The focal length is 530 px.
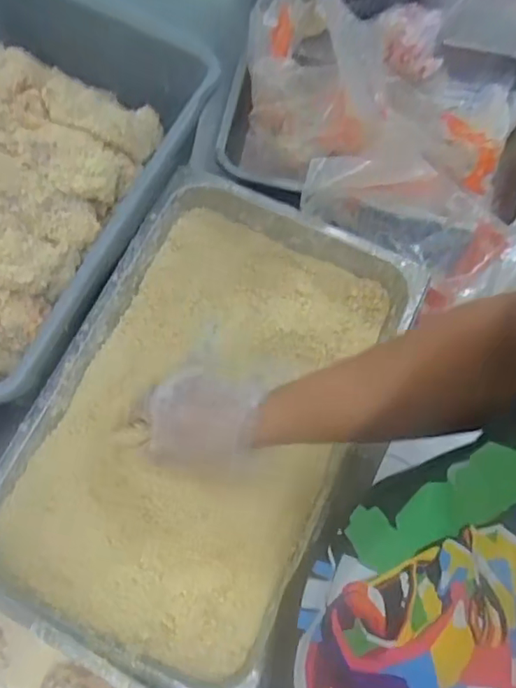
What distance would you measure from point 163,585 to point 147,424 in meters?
0.166

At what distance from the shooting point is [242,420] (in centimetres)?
47.8

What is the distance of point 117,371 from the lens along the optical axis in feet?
1.955

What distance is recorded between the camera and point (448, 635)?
24.1 centimetres

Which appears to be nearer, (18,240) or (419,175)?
(18,240)

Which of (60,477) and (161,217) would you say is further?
(161,217)

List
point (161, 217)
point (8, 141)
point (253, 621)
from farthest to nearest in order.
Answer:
point (161, 217)
point (8, 141)
point (253, 621)

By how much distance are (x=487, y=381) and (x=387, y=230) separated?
28.4cm

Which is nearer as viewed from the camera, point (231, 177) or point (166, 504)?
point (166, 504)

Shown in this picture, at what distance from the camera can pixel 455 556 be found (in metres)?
0.260

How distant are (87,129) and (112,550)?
44.9cm

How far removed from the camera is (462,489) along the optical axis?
0.870 feet

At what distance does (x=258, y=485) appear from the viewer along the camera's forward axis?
0.553 m

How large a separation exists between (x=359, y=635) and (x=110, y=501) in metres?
0.329

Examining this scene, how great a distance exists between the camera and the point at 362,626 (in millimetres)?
284

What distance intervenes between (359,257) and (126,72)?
1.223ft

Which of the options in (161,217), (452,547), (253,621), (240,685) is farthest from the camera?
(161,217)

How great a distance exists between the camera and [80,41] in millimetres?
690

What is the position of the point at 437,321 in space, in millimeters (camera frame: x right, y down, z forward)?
(139, -14, 440)

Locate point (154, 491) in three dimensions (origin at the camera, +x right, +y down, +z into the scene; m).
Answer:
(-0.109, 0.156, 0.536)

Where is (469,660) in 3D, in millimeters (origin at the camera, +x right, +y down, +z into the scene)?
(92, 138, 223)

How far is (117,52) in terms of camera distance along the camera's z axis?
2.267ft

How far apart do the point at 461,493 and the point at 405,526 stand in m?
0.047
